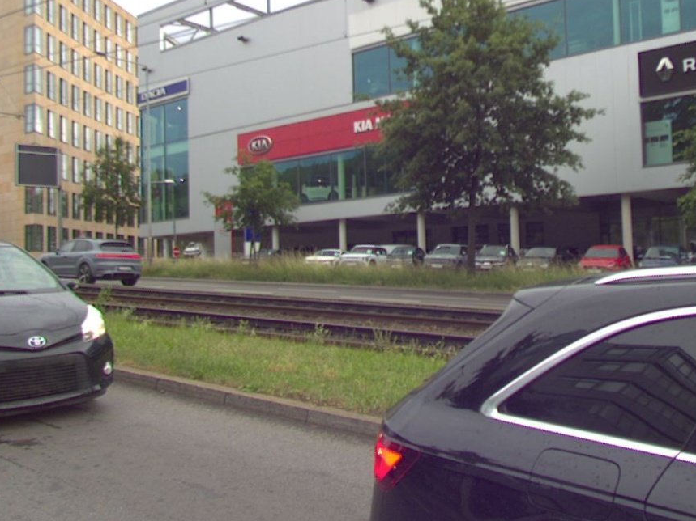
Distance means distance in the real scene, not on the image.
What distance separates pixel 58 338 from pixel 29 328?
0.28 metres

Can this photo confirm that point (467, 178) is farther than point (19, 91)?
No

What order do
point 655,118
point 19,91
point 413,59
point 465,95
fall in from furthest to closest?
1. point 19,91
2. point 655,118
3. point 413,59
4. point 465,95

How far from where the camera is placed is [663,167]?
3465 centimetres

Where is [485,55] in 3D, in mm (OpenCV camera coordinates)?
(4837, -6969, 27649)

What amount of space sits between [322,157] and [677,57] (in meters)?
22.1

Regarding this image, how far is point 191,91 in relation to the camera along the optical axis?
5801 cm

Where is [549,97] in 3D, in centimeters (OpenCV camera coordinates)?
(802, -630, 3130)

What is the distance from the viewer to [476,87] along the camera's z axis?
26729 mm

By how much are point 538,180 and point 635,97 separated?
1012 cm

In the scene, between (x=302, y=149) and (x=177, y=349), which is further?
(x=302, y=149)

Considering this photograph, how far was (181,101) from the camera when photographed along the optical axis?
58671mm

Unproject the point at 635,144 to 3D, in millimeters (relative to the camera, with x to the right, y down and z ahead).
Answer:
(13008, -5091, 35487)

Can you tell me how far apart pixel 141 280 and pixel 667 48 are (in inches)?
947

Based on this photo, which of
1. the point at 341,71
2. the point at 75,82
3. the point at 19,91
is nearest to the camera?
the point at 341,71

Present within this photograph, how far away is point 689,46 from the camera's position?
33627 millimetres

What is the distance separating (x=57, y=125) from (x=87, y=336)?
246 ft

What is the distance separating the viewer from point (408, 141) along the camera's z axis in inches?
1130

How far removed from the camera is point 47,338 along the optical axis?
6882 millimetres

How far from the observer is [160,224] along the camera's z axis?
2380 inches

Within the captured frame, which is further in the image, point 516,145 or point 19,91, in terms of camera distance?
point 19,91

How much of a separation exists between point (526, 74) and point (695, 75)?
1053 cm

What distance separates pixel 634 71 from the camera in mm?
35443
